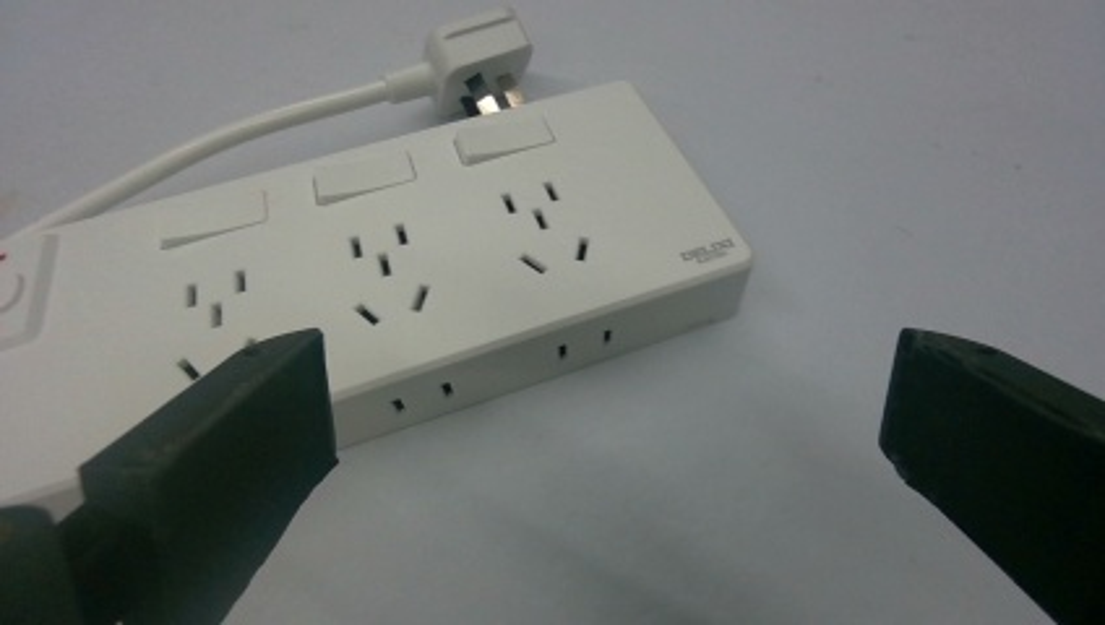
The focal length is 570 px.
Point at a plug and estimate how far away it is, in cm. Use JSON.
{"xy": [478, 55], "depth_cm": 19.1}
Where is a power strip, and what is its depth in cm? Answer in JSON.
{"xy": [496, 248], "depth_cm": 15.3}
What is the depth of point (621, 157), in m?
0.170
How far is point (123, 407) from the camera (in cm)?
13.1
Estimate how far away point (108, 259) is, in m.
0.157
